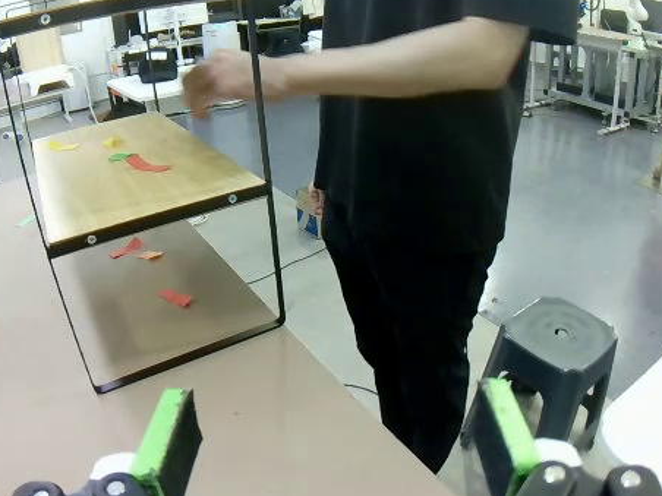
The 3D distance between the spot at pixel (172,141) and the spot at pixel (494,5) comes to 40.9 centimeters.
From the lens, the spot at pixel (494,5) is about 49.6 centimeters away.
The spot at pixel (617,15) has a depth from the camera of 409.8 centimeters.
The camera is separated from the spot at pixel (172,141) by 62.1 centimeters.
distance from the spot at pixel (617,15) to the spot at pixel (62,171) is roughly 510.0 centimeters
